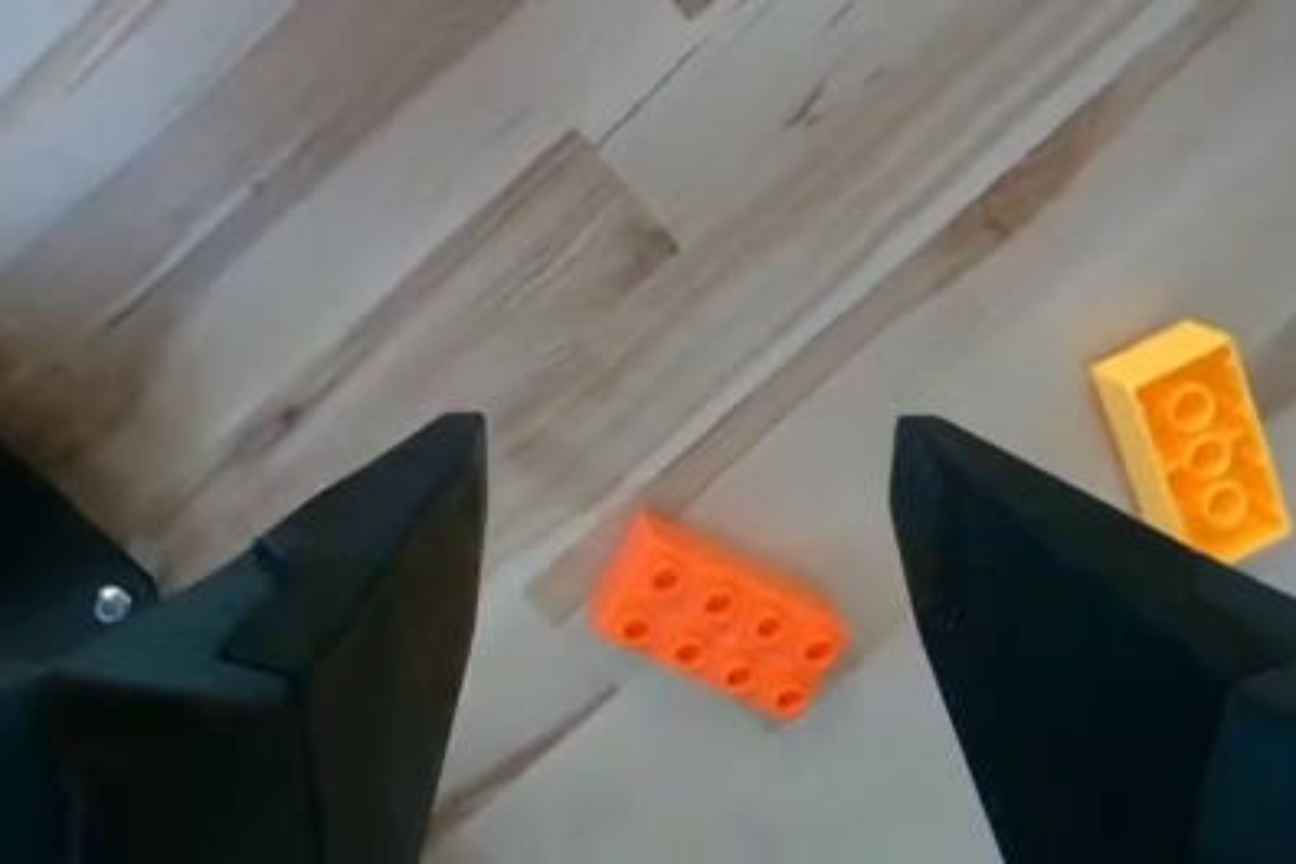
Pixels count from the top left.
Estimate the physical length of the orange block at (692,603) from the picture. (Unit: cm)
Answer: About 6.8 centimetres.
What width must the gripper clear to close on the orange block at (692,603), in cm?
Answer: About 3.4 centimetres.
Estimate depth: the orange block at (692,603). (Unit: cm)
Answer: About 28.4 centimetres.
